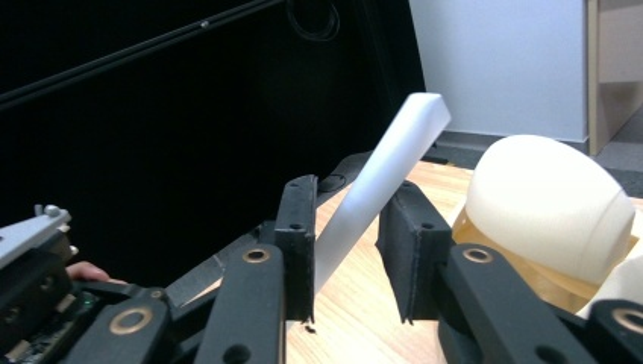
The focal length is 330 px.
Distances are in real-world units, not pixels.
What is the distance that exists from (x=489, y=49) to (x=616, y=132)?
66.3cm

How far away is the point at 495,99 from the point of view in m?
1.56

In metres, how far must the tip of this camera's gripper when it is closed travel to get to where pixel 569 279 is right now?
0.14

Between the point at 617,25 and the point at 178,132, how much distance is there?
1589 millimetres

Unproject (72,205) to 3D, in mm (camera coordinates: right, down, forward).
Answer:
(-850, 78, 1119)

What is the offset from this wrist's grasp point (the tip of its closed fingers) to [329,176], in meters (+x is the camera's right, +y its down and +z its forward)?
(0.044, -0.041, 1.670)

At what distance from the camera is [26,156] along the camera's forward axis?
1018mm

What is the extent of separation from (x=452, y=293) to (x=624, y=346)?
0.03m

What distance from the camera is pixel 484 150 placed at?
1.72m

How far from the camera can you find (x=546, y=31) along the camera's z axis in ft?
4.11

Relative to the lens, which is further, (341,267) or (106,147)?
(106,147)

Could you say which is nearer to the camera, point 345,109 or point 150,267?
point 150,267

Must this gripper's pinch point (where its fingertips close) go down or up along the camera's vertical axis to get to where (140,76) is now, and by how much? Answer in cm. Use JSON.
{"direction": "up", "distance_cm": 37.9}

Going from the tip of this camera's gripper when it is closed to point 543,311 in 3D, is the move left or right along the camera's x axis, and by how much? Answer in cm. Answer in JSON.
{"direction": "right", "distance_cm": 2.8}

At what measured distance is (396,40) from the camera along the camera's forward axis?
1.60m

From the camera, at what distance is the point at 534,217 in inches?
6.71

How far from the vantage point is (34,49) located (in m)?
0.96

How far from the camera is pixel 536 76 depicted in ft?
4.49

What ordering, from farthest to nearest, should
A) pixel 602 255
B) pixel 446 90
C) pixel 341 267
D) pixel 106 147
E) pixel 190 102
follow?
pixel 446 90 > pixel 190 102 > pixel 106 147 > pixel 341 267 > pixel 602 255

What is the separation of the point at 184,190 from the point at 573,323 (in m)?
1.41

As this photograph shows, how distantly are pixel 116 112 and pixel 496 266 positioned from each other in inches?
51.86

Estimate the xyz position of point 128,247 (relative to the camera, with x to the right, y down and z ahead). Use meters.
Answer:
(-0.743, 0.252, 1.267)

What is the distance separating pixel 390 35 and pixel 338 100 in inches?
15.54

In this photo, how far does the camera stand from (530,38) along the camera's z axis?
4.296 ft

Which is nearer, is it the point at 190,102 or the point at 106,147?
the point at 106,147

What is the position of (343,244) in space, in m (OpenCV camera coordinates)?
(0.007, 0.018, 0.096)

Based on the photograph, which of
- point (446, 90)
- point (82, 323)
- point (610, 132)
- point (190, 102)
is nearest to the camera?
point (82, 323)
